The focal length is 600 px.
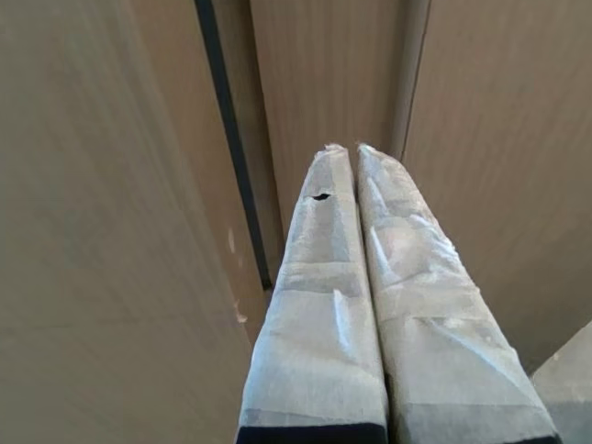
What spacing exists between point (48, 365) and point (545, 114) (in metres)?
0.322

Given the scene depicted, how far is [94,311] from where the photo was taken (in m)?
0.305

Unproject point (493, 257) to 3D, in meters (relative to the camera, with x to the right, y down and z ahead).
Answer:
(0.122, 0.021, 0.368)

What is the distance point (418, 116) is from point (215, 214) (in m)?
0.091

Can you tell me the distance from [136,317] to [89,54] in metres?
0.192

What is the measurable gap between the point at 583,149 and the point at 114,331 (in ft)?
0.835

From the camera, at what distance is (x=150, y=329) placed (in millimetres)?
331

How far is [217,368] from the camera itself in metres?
0.406

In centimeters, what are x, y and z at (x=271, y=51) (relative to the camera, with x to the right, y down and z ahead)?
(-0.9, -6.5, 22.5)

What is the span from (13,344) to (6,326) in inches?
1.28

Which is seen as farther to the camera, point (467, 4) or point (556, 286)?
point (556, 286)

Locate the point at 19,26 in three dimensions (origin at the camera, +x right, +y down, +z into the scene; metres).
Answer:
(-0.065, -0.046, 0.140)

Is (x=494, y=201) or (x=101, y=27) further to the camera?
(x=494, y=201)

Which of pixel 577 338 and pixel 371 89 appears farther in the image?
pixel 577 338

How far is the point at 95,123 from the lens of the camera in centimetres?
17.3

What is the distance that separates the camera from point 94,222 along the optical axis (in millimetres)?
225

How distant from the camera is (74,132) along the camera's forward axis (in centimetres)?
17.6

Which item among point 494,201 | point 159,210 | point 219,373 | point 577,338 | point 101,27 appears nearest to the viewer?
point 101,27

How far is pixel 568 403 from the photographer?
0.795m

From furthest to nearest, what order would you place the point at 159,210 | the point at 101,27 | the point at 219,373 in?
1. the point at 219,373
2. the point at 159,210
3. the point at 101,27

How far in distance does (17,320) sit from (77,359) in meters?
0.070

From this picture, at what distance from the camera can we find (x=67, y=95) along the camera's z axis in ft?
0.532

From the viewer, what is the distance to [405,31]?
209 mm
